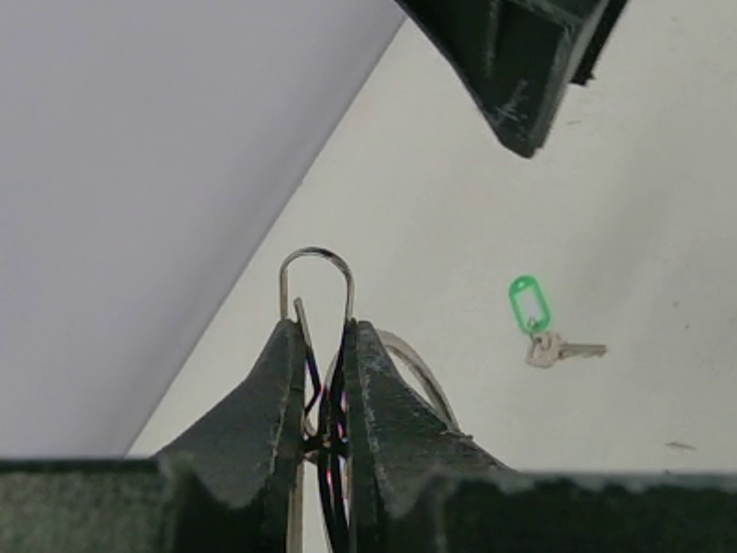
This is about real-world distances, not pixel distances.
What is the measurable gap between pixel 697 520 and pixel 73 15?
68.7 centimetres

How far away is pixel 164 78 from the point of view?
680mm

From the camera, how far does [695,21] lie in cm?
53.6

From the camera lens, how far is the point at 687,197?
47.1 cm

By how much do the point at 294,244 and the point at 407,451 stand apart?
25.28 inches

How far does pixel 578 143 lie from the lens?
0.551 metres

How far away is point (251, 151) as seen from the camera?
29.74 inches

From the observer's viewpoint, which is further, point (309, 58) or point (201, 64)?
point (309, 58)

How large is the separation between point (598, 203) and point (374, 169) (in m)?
0.245

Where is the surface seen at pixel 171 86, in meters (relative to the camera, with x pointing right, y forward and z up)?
(-0.190, 0.686, 0.184)

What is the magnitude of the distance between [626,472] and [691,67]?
0.957 feet

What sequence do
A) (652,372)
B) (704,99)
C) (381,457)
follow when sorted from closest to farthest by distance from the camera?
(381,457) < (652,372) < (704,99)

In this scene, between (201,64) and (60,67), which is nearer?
(60,67)

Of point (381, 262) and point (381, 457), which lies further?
point (381, 262)

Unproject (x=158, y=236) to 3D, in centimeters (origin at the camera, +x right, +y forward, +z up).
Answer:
(-20.9, 71.6, 4.0)

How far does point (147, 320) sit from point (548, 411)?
0.433 meters

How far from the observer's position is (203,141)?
2.362 feet

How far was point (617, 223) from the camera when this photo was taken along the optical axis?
49.5 centimetres

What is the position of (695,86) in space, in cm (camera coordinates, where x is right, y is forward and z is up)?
(22.7, 50.8, 13.2)

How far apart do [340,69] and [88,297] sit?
361 millimetres

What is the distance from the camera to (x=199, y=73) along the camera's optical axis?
2.295ft

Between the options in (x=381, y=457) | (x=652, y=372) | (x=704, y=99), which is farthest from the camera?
(x=704, y=99)

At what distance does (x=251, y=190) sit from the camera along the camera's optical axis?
76.7 centimetres
